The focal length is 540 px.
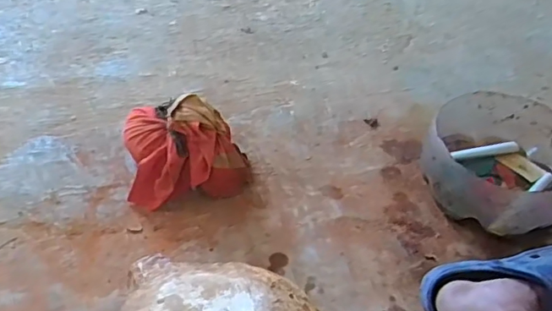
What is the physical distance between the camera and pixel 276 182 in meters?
0.92

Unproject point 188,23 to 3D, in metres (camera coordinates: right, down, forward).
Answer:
(-0.203, -0.307, 1.242)

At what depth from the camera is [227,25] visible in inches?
49.20

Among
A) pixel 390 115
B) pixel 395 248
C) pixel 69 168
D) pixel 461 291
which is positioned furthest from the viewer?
pixel 390 115

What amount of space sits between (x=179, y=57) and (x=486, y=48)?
0.69 m

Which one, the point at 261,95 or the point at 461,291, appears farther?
the point at 261,95

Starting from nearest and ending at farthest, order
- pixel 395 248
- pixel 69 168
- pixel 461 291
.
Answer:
pixel 461 291 < pixel 395 248 < pixel 69 168

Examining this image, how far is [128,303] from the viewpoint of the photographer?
0.65 meters

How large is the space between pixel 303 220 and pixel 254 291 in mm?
243

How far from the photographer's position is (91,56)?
1.14 meters

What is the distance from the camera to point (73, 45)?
3.804ft

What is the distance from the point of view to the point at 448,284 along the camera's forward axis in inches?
28.16

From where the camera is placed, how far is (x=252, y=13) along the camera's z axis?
1.31 m

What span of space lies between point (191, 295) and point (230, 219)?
0.718 feet

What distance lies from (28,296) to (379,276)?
0.50m

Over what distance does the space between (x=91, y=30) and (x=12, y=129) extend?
345mm

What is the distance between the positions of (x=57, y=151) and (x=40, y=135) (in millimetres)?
51

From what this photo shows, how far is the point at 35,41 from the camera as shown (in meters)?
1.16

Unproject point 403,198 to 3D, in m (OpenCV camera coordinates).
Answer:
(0.214, 0.072, 0.904)

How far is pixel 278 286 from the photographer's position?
2.114ft

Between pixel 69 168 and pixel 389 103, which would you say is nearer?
pixel 69 168

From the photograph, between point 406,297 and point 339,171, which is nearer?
point 406,297

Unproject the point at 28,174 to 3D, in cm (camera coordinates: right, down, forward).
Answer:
(-41.5, 3.2, 88.7)
